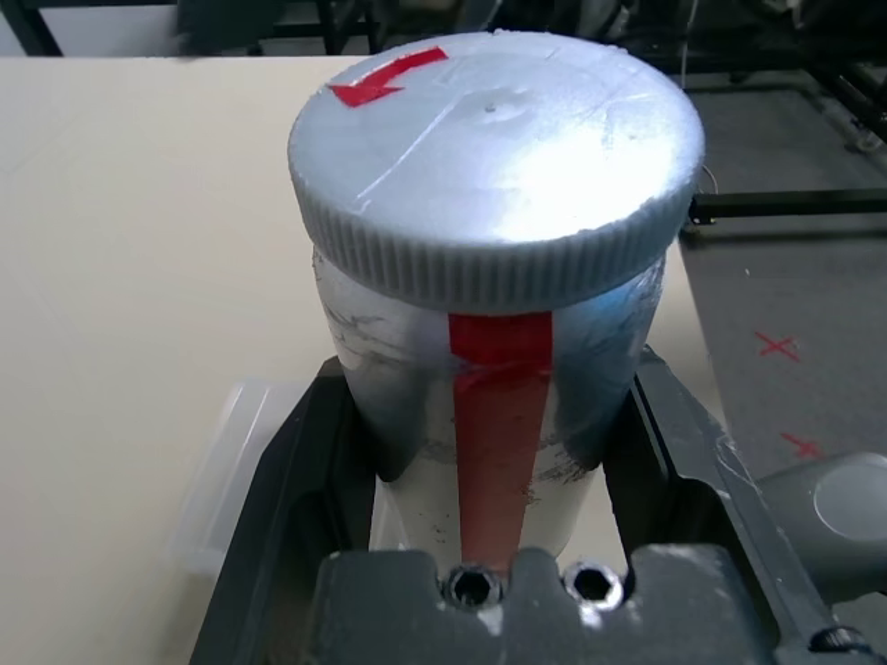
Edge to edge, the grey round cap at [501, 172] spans 4.7 cm.
